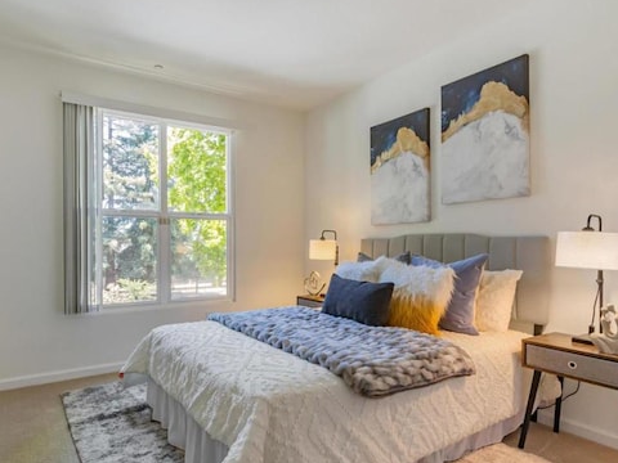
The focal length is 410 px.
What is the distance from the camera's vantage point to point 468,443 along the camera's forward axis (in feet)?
7.42

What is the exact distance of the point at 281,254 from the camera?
4.68 metres

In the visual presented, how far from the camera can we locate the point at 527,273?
2.81m

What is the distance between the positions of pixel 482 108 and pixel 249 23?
1793mm

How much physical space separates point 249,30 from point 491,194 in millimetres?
2127

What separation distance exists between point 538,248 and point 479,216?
505 mm

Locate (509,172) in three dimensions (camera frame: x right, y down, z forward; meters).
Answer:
(1.36, -0.40, 2.96)

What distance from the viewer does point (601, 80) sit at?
259 cm

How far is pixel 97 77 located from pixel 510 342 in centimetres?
377

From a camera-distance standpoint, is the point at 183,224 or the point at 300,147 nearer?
the point at 183,224

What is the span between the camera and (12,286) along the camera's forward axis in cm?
305

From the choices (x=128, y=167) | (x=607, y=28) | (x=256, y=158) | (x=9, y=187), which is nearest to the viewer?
(x=607, y=28)

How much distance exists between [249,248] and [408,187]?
1.79 m

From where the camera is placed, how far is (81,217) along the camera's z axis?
10.7 feet

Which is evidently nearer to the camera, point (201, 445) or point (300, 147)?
point (201, 445)

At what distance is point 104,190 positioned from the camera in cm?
350

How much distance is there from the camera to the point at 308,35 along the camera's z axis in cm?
314

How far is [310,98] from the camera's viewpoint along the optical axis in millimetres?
4498

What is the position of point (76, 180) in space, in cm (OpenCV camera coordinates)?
(-196, -43, 326)

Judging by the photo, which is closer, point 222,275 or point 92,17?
point 92,17

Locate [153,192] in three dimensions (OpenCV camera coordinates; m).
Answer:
(-1.49, -0.38, 3.78)

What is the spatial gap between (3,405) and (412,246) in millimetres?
3333

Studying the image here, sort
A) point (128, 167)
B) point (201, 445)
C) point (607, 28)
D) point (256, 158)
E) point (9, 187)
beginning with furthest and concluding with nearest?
1. point (256, 158)
2. point (128, 167)
3. point (9, 187)
4. point (607, 28)
5. point (201, 445)
